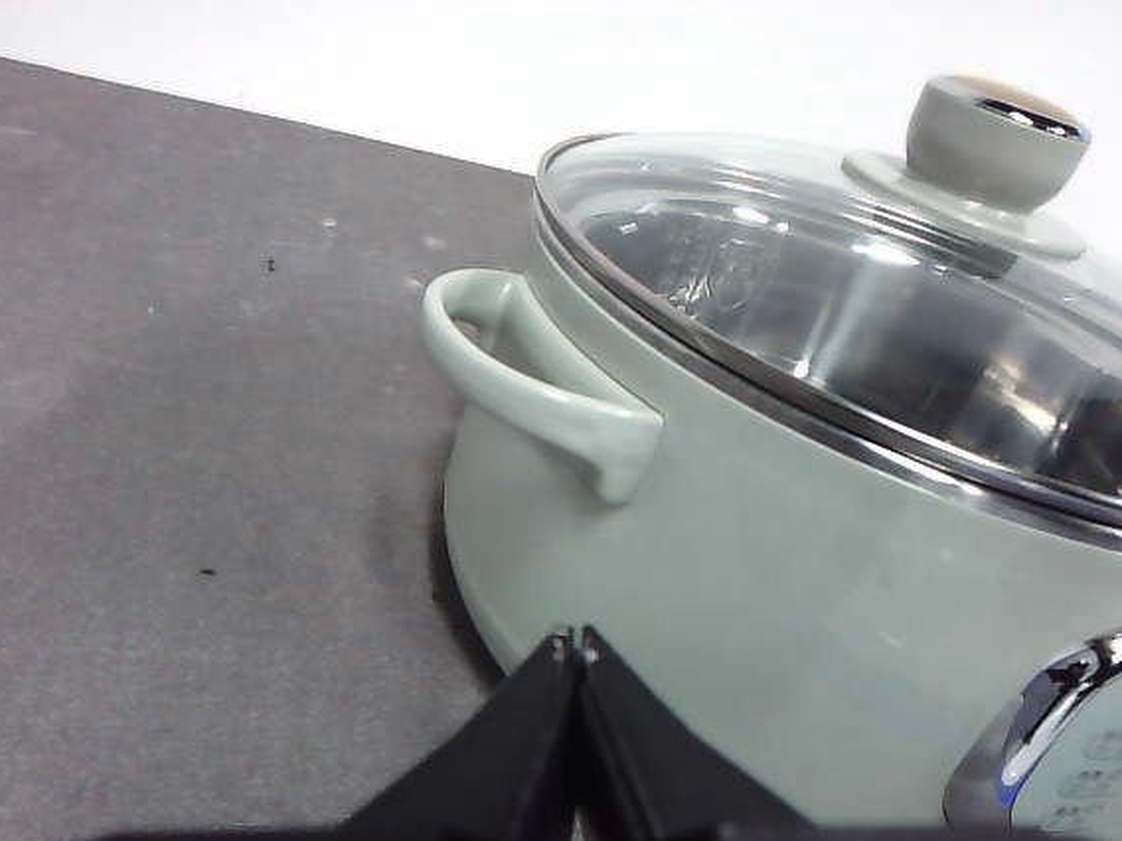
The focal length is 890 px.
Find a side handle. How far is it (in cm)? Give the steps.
Position in the image: (530, 378)
Edges: (436, 279), (637, 483)
Apparent size = √((637 - 436)² + (483 - 279)²) = 286 px
Actual size ≈ 7.1 cm
Depth = focal length × actual size / apparent size = 890 × 7.1 / 286 = 22.1 cm
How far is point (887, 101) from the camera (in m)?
0.766
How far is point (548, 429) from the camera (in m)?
0.204
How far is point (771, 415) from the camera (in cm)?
19.0
